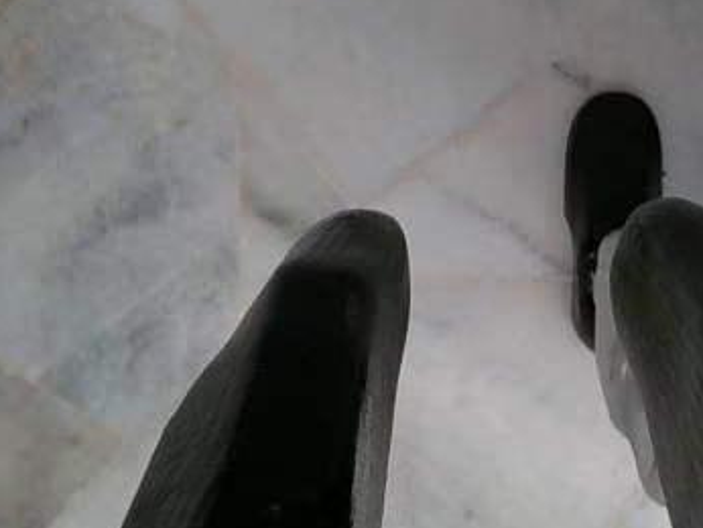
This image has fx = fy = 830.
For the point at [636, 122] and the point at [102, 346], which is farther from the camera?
point at [102, 346]

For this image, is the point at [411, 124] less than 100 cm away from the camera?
yes

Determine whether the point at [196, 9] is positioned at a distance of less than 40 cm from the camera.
no

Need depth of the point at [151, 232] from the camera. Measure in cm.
71.9

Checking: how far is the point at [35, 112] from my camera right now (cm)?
72.3

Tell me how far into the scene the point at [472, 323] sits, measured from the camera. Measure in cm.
67.2

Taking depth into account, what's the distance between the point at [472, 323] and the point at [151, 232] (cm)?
28.0

